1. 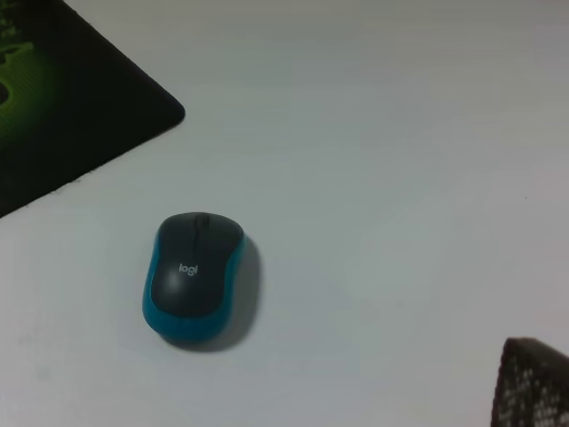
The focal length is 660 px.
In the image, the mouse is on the left.
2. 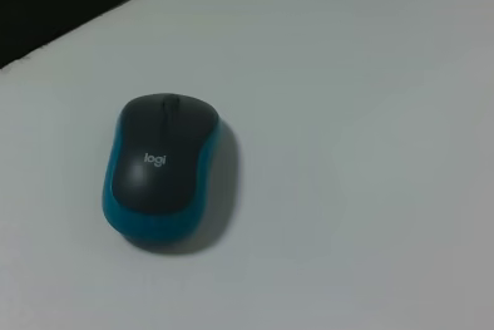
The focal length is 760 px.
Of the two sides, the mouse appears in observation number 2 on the left.
